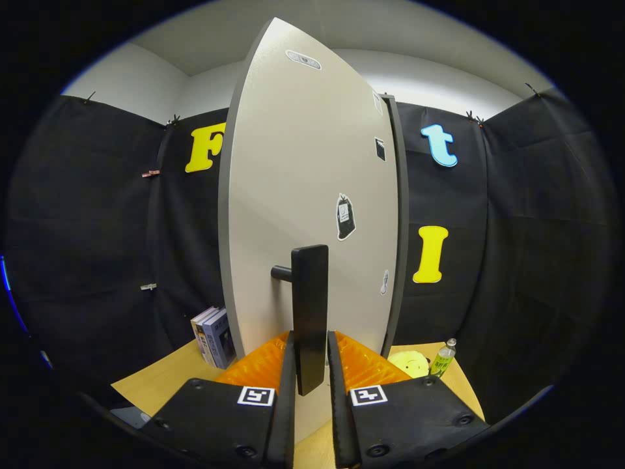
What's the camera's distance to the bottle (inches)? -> 18.4in.
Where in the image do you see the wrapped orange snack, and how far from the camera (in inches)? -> I can't tell, because I don't see any wrapped orange snack.
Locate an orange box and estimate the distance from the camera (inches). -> This photo doesn't show any orange box.
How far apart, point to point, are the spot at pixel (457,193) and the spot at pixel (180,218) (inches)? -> 54.8in.
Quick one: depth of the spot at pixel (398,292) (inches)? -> 15.8in.
